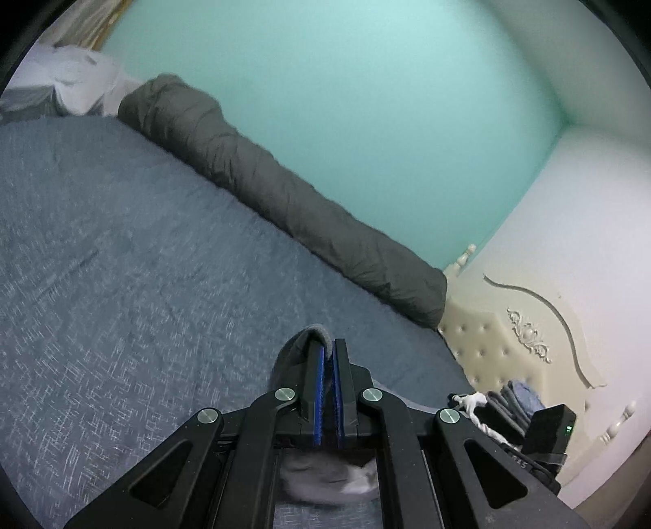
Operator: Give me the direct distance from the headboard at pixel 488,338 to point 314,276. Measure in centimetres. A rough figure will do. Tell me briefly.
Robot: Estimated: 97 cm.
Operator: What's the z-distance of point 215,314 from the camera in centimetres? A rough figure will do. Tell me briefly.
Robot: Roughly 40 cm from the viewpoint.
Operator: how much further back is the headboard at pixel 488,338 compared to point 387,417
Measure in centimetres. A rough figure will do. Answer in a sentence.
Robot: It's 103 cm farther away.
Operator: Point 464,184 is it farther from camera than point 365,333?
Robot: yes
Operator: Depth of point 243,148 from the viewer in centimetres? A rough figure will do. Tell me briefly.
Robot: Somewhere near 82 cm.
